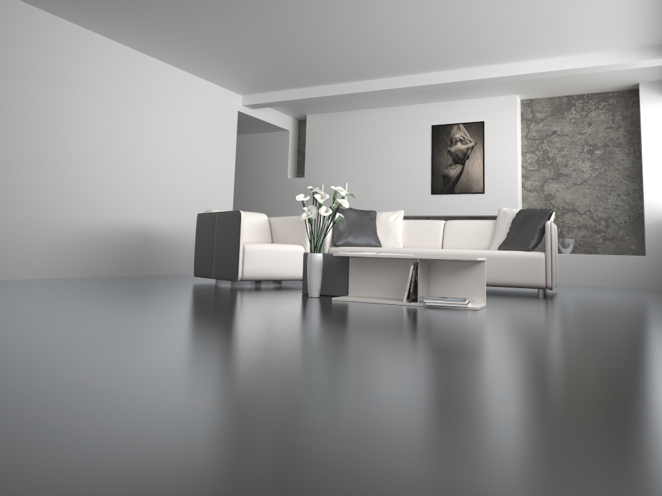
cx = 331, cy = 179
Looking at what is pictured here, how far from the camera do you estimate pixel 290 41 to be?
19.5ft

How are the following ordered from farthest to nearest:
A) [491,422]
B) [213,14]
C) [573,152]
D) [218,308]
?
[573,152], [213,14], [218,308], [491,422]

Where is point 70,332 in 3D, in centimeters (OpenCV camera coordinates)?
(-96, 57, 210)

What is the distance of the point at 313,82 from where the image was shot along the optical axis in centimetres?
741

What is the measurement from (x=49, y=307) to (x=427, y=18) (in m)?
3.96

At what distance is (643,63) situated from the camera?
590 centimetres

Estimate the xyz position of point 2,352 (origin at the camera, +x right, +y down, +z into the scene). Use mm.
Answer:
(-976, 513, 1690)

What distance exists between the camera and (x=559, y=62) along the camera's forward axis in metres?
6.19

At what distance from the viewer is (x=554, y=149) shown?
763cm

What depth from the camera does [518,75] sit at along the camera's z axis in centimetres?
642

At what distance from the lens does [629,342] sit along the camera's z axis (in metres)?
2.27

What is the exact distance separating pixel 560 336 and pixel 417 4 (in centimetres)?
341

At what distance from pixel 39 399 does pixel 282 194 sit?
26.2ft

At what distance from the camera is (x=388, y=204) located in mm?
8317

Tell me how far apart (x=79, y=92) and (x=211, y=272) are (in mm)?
2279

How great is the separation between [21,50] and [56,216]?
1553 millimetres

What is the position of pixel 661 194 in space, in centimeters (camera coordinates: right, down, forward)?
(391, 18, 675)

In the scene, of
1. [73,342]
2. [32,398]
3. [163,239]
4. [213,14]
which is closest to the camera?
[32,398]

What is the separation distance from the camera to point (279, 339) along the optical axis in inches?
82.3

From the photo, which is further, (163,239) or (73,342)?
(163,239)

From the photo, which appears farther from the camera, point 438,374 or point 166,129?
point 166,129

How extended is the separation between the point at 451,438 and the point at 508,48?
18.2ft

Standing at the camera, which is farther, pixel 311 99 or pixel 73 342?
pixel 311 99
